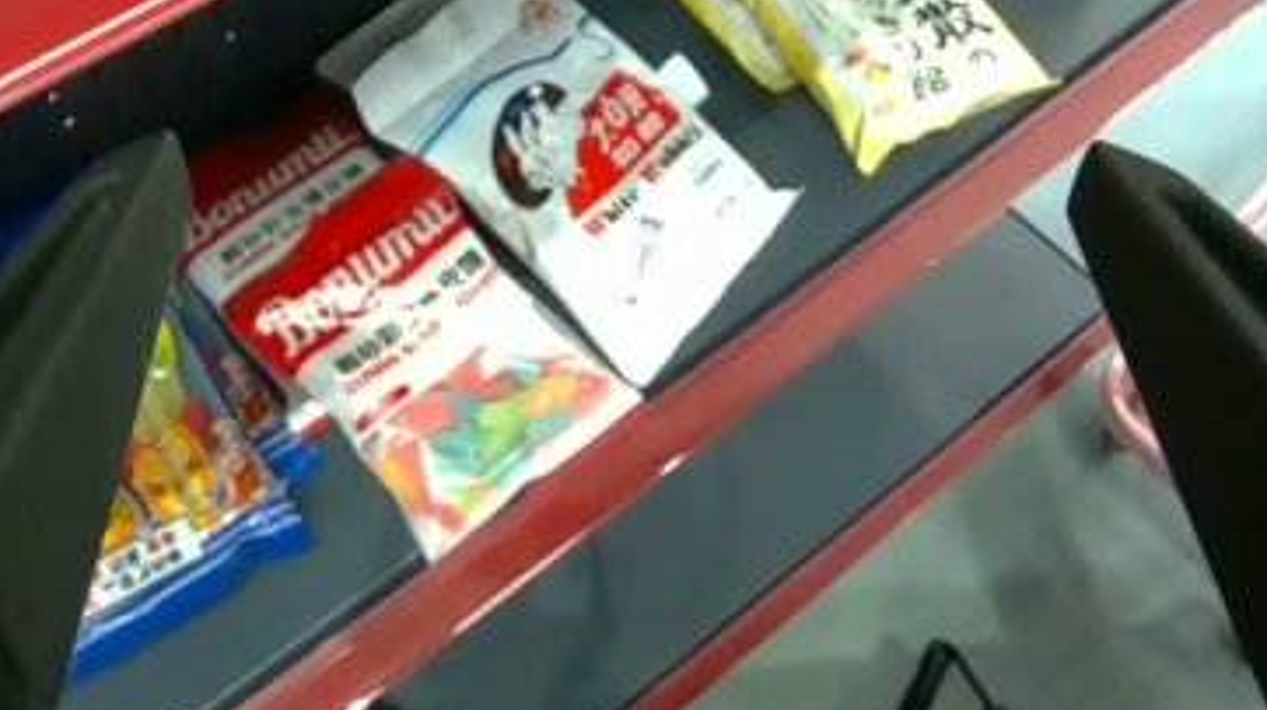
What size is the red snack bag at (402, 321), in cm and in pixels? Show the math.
Physical size ≈ 16.5 cm
Endpoints: (317, 222), (533, 475)
Size in the image = √((533 - 317)² + (475 - 222)²) = 333 px
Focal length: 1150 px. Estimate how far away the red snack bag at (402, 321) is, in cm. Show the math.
Distance = focal length × physical size / size in the image = 1150 × 16.5 / 333 = 57.0 cm
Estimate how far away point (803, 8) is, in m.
0.657
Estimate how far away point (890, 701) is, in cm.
96.4
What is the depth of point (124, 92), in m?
0.630
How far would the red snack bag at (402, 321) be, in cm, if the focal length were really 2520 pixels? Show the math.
Distance = focal length × physical size / size in the image = 2520 × 16.5 / 333 = 124.9 cm
